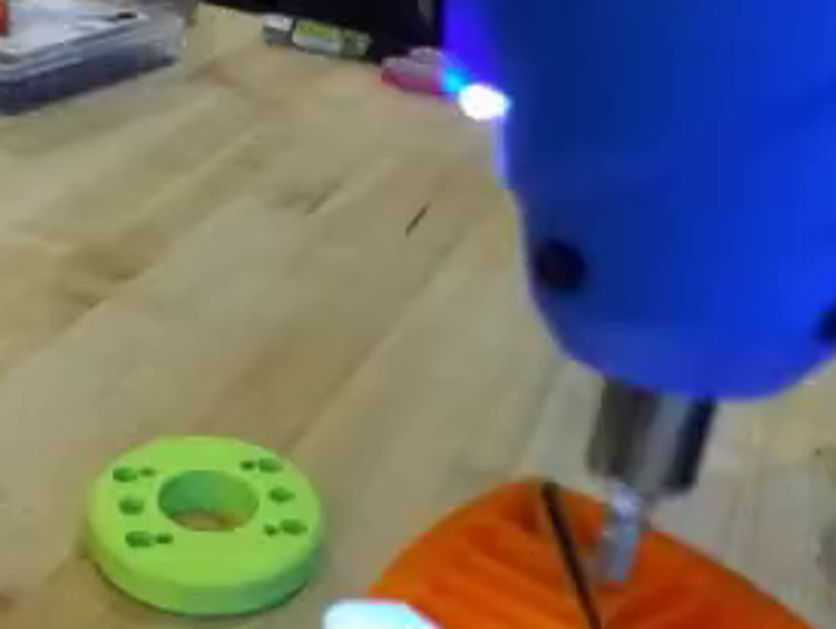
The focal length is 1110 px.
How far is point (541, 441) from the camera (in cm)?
51.0
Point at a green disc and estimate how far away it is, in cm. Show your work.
Position in the image: (205, 514)
Edges: (90, 526), (321, 526)
Size in the image = 321 - 90 = 231 px
Actual size ≈ 8.5 cm
Depth = focal length · actual size / size in the image = 1110 · 8.5 / 231 = 40.8 cm
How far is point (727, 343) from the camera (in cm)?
10.1
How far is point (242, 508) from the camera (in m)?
0.43
